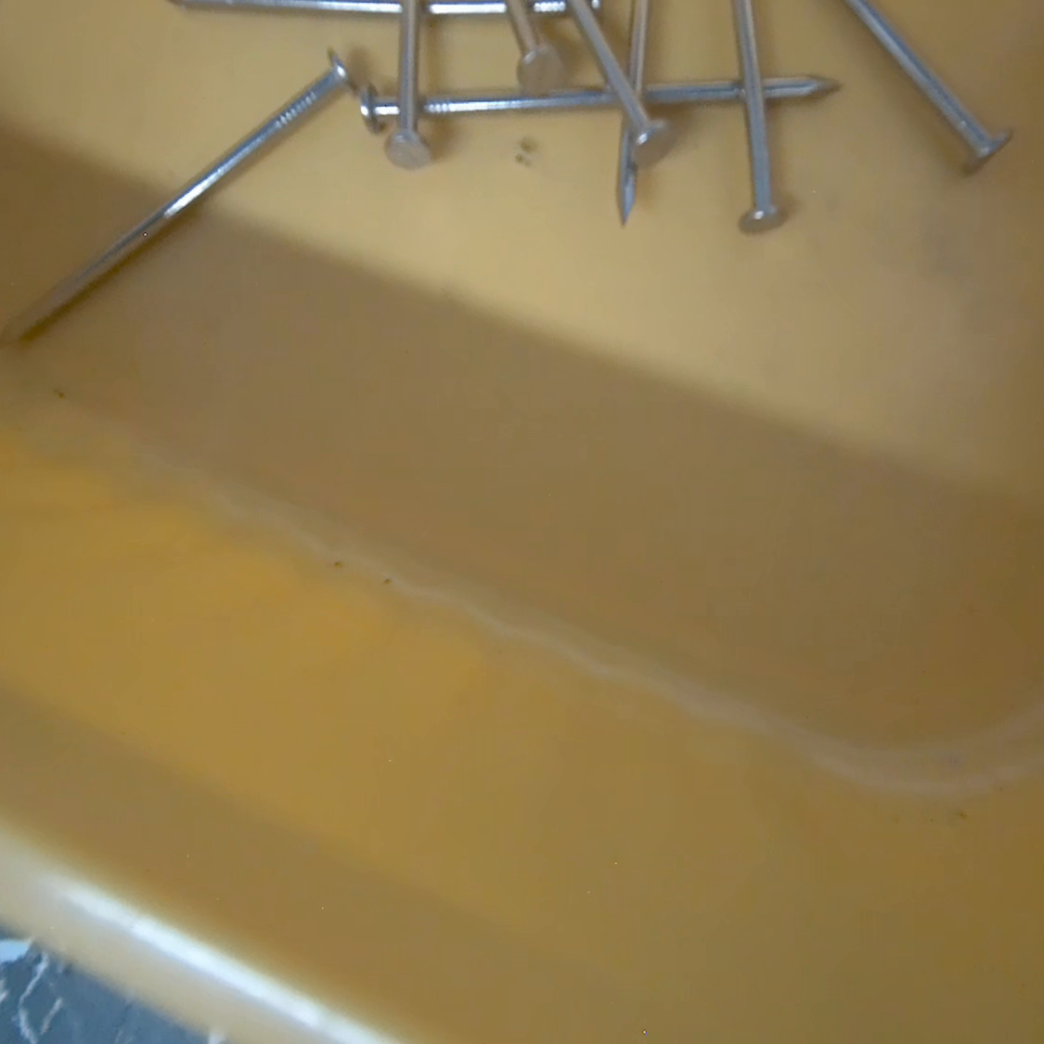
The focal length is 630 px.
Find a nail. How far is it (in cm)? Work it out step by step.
Position in the image: (337, 78)
Edges: (17, 343), (344, 67)
Size in the image = √((344 − 17)² + (343 − 67)²) = 428 px
Actual size ≈ 7.3 cm
Depth = focal length × actual size ÷ size in the image = 630 × 7.3 ÷ 428 = 10.7 cm
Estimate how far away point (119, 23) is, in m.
0.113
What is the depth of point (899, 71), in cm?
10.1
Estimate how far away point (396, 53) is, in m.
0.107
